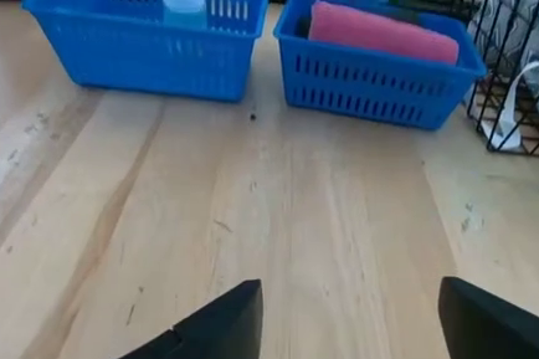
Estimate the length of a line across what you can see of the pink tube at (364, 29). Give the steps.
Physical size: about 10.4 cm
Opposite edges: (312, 19), (457, 47)
Size in the image = sqrt((457 - 312)^2 + (47 - 19)^2) = 148 px
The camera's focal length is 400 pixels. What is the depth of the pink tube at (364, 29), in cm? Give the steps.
Depth = focal length * physical size / size in the image = 400 * 10.4 / 148 = 28.1 cm
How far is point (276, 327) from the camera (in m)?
0.182
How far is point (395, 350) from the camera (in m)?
0.181
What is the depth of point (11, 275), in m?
0.180
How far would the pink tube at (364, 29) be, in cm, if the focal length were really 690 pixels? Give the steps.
Depth = focal length * physical size / size in the image = 690 * 10.4 / 148 = 48.5 cm
